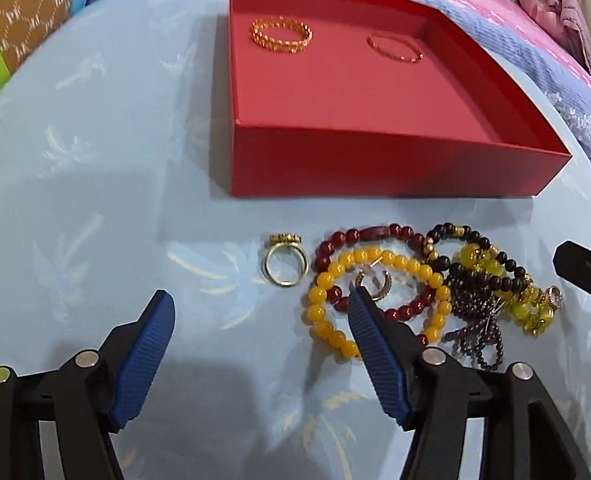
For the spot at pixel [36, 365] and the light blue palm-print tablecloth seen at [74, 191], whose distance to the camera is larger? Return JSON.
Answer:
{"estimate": "light blue palm-print tablecloth seen at [74, 191]"}
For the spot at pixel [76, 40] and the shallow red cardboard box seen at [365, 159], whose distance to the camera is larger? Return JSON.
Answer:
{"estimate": "spot at pixel [76, 40]"}
